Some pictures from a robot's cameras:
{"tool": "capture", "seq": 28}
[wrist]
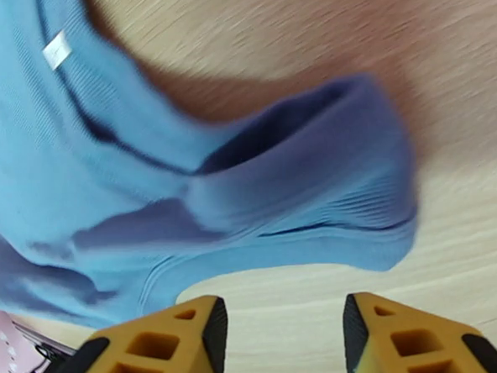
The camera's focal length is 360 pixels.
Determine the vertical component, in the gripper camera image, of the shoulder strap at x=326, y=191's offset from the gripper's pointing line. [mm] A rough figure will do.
15mm up
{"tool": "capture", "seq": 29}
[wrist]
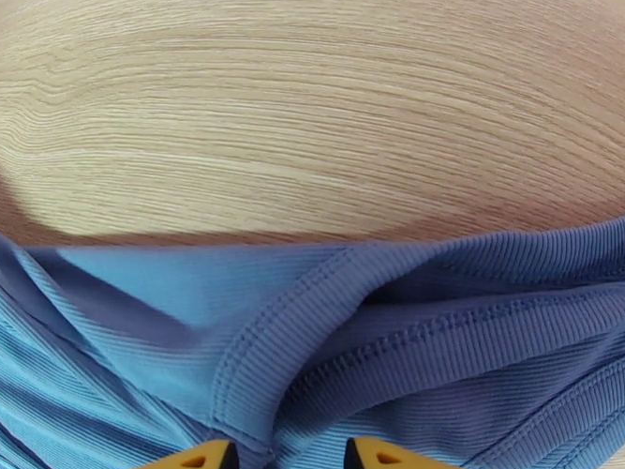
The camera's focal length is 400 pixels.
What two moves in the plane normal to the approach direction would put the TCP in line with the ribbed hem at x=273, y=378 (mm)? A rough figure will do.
6mm left; 13mm up
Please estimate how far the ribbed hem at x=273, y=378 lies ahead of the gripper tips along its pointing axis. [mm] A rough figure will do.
16mm
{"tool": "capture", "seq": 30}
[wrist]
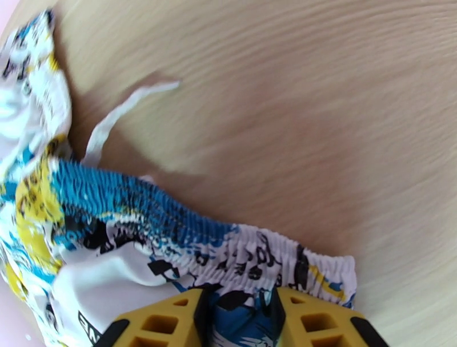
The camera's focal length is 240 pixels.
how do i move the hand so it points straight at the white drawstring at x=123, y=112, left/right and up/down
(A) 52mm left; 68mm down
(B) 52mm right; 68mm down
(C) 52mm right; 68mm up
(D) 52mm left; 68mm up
D
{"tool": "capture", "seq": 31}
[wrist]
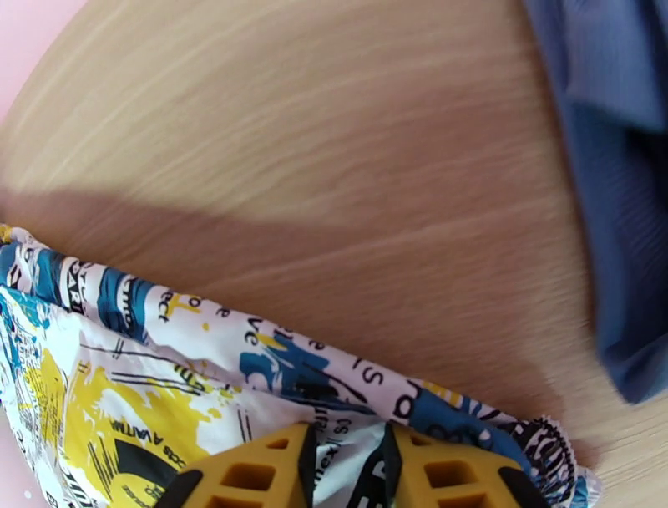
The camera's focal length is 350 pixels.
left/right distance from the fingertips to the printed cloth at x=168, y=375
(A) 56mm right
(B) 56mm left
B
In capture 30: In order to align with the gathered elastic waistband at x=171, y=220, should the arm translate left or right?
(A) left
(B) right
A
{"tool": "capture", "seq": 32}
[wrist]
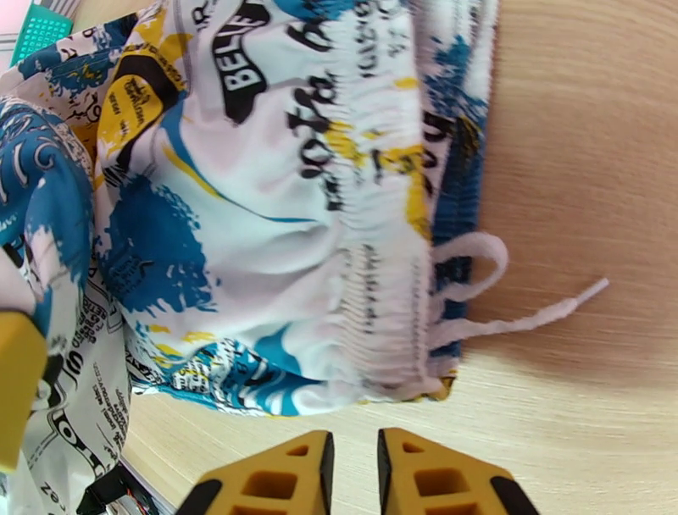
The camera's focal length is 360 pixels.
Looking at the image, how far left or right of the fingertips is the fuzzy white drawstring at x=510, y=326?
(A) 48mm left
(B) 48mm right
B
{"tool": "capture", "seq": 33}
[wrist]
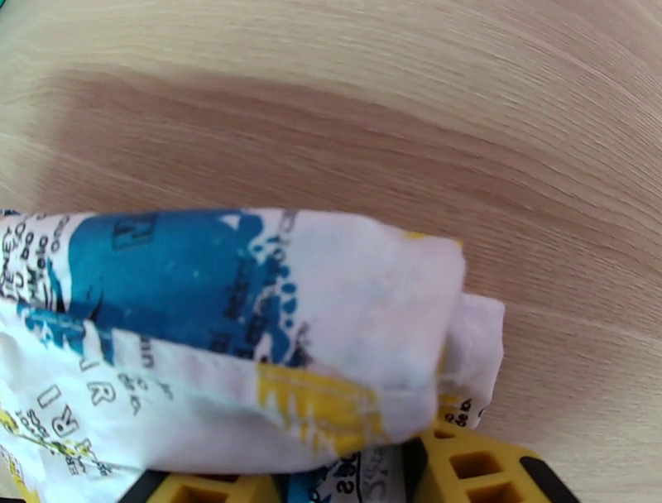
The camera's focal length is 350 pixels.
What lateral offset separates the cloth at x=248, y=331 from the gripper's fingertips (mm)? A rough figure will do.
18mm left
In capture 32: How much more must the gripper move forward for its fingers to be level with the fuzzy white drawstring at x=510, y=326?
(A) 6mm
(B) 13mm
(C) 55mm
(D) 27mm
D
